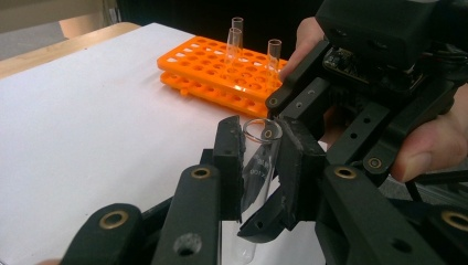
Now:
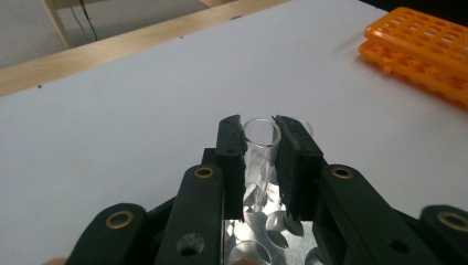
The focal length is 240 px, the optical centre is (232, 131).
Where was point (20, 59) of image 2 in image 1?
out of view
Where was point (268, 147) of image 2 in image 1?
moved
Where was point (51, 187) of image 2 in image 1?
out of view
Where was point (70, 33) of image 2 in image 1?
out of view
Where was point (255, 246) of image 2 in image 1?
out of view
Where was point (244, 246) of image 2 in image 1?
out of view
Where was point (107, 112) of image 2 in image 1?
out of view
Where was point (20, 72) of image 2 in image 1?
out of view
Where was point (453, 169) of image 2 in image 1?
hidden
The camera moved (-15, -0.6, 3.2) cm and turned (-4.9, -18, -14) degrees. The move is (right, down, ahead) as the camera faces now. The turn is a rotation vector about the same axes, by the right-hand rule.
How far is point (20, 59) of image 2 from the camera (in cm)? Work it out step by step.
In image 1: out of view, so can't triangulate
Estimated depth ≈ 146.8 cm
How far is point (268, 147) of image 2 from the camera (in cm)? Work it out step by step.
In image 1: it moved, so can't triangulate
Estimated depth ≈ 8.9 cm
